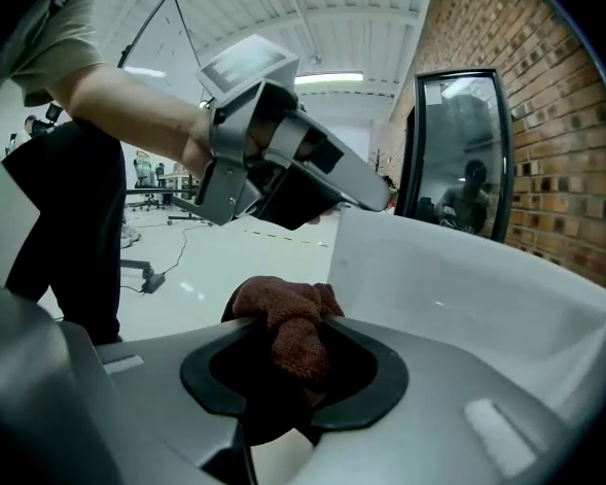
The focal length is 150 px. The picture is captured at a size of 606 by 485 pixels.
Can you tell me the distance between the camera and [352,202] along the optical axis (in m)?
0.127

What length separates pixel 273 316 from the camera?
2.65 inches

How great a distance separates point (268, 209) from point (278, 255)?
94.4cm

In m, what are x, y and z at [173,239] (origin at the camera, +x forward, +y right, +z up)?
(1.049, -1.072, 0.020)

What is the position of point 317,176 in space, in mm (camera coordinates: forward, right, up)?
(113, 11, 51)

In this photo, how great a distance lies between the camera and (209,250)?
963 millimetres

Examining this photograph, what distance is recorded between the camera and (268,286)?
0.268ft

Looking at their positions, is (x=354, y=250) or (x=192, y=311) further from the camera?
(x=192, y=311)

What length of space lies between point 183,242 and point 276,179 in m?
1.277

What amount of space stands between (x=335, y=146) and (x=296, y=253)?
1.069 metres

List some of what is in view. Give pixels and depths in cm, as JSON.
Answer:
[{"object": "cloth", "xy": [286, 310], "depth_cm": 6.8}]

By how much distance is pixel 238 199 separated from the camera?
0.389 ft

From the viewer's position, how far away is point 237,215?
0.123 metres

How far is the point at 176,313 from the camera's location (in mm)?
409

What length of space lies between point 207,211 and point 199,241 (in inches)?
49.07

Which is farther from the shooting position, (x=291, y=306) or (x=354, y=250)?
(x=354, y=250)

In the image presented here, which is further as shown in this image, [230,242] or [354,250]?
[230,242]

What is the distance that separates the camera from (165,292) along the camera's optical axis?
0.483 meters
